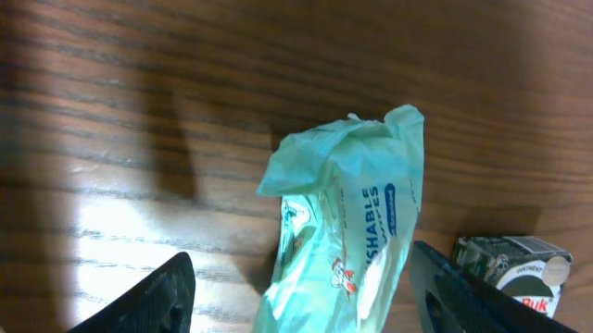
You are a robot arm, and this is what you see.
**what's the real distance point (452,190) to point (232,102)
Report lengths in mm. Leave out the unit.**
122

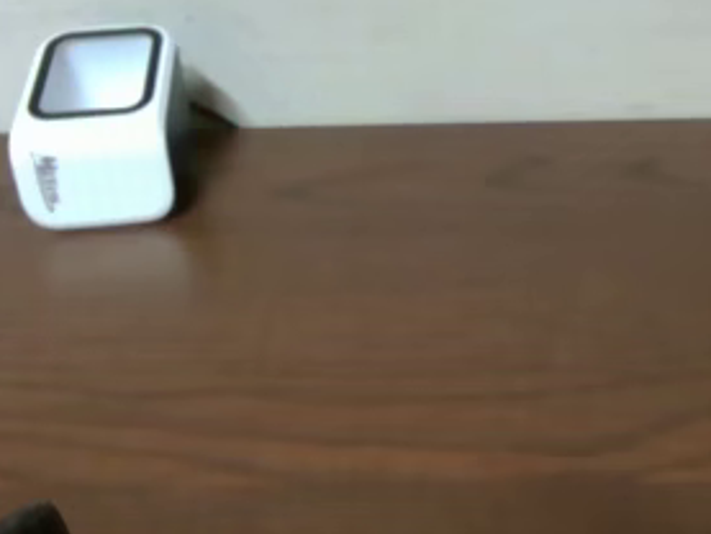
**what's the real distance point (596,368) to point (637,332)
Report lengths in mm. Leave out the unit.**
34

